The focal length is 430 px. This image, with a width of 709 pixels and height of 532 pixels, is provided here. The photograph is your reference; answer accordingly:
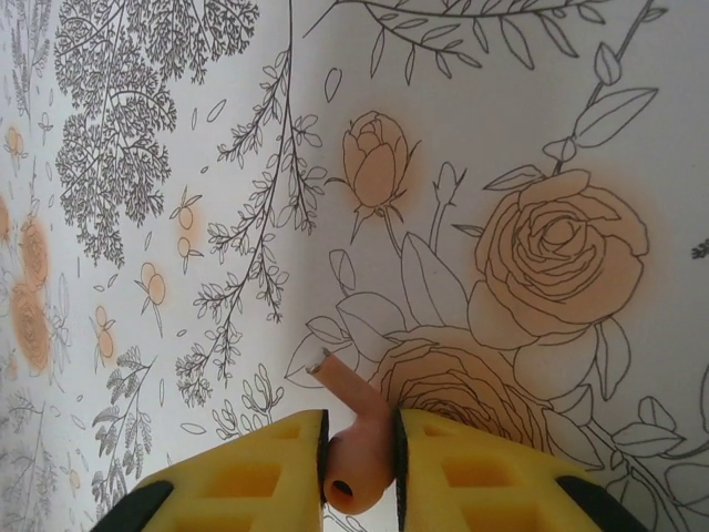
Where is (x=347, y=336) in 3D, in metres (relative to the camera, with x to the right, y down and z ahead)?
(-0.002, 0.016, 0.100)

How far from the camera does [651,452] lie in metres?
0.07

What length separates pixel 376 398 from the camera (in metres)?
0.09

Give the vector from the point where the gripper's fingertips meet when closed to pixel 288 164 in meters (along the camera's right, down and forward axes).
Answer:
(-0.018, -0.060, 0.010)

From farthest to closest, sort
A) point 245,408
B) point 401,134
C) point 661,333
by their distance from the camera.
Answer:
point 245,408 → point 401,134 → point 661,333

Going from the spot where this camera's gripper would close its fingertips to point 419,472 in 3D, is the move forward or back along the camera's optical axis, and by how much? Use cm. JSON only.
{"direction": "back", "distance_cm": 2.7}

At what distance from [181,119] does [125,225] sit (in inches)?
1.88

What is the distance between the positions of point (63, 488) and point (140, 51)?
0.21 metres

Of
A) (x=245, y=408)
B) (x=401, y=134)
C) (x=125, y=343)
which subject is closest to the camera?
(x=401, y=134)

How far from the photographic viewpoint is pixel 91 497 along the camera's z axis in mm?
199

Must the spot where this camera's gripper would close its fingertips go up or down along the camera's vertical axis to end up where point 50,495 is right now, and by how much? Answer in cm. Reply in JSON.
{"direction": "down", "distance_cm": 8.8}

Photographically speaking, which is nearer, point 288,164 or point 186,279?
point 288,164

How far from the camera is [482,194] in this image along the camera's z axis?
0.08 metres

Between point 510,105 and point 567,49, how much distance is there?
0.01 meters

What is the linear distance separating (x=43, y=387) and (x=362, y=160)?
21.6 cm

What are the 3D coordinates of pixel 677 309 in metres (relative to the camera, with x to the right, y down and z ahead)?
(0.048, 0.007, 0.064)

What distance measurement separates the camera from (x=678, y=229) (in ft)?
0.21

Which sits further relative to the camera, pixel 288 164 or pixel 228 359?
pixel 228 359

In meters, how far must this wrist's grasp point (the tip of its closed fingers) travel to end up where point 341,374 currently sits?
0.01

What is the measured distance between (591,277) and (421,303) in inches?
1.24

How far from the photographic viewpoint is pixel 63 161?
0.17m

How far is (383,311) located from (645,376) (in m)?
0.05

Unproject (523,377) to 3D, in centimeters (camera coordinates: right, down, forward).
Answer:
(3.0, 2.0, 7.9)

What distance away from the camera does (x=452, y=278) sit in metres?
0.08

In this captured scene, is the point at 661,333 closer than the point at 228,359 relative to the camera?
Yes

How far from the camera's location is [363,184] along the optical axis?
0.09 m

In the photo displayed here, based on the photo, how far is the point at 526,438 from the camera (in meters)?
0.08
